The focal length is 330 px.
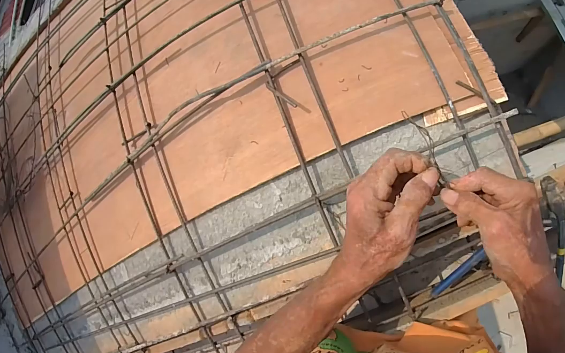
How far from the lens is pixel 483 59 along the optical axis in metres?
0.34

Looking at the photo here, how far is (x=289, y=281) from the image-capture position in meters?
0.40

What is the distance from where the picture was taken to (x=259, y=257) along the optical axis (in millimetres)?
414

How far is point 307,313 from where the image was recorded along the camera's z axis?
0.29m

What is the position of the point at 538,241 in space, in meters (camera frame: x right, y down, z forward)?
(0.204, 0.049, 0.202)

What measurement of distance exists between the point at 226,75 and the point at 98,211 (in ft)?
1.01

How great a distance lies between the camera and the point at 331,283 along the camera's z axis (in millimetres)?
282

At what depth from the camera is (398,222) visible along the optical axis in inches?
9.63

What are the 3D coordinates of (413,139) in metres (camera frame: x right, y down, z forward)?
(0.153, -0.047, 0.368)

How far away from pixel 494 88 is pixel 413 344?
327 millimetres

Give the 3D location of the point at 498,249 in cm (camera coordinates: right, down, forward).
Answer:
(17.0, 5.6, 21.5)

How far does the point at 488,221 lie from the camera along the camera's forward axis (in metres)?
0.22

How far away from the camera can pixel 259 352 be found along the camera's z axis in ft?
0.98

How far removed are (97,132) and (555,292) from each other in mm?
681

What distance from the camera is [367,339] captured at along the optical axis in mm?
350
